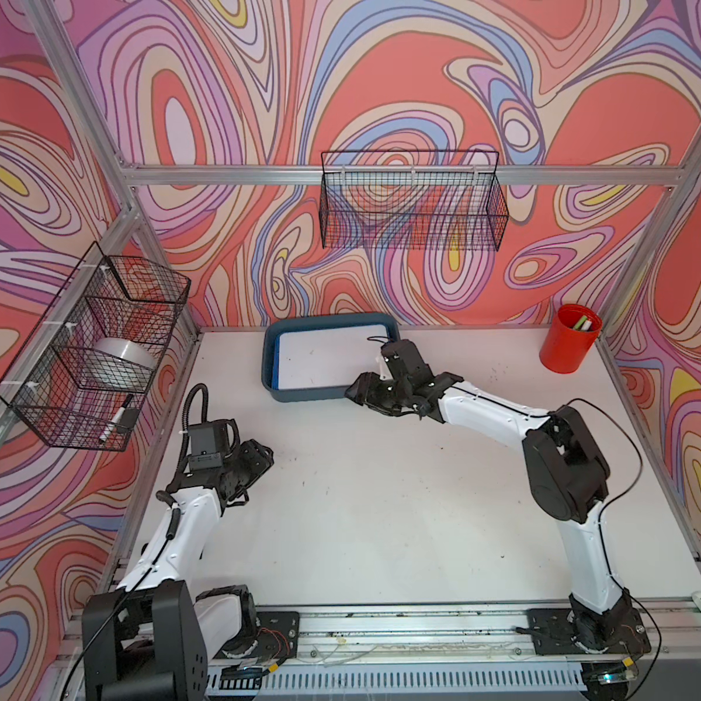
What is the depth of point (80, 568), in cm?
79.5
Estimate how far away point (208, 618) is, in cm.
54.7
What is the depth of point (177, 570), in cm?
45.5
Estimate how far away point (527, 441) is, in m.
0.55
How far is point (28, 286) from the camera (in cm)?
68.4
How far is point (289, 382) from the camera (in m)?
1.05
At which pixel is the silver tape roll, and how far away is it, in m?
(129, 360), 0.711 m
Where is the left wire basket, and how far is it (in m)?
(86, 366), 0.716 m
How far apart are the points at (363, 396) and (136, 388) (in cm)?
40.8
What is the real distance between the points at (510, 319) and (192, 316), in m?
0.91
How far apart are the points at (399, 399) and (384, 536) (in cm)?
28.8
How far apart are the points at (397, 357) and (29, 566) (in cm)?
68.4
